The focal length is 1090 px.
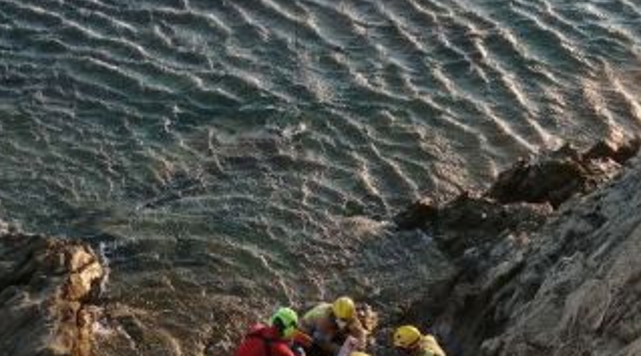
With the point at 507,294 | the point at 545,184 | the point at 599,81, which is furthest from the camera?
the point at 599,81

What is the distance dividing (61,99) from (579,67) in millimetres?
11547

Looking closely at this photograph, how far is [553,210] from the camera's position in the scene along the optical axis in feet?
64.3

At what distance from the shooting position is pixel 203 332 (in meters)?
17.8

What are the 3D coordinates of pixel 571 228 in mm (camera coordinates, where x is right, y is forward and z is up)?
(3830, 16499, -768)

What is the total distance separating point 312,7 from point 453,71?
161 inches

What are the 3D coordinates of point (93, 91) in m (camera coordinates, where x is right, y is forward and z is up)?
(-4.75, 23.16, 1.79)

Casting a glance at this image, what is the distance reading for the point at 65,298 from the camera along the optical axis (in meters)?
17.5

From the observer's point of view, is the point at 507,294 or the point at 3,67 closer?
the point at 507,294

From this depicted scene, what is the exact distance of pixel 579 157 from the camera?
843 inches

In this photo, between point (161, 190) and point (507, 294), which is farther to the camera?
point (161, 190)

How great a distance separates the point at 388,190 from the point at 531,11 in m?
8.12

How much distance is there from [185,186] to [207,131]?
1798 mm

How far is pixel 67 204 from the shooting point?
66.9 ft

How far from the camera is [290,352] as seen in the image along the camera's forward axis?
15.6 m

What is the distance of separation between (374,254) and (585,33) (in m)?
9.75

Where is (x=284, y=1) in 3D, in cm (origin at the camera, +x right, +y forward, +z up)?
(-86, 2670, 425)

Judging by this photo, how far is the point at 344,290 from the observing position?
18874mm

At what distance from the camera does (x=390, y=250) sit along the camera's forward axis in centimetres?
1973

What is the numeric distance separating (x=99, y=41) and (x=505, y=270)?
12.0 m

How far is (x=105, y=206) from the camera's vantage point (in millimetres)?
20377

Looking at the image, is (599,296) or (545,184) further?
(545,184)

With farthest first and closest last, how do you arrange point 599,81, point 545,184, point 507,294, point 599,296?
point 599,81 > point 545,184 > point 507,294 > point 599,296
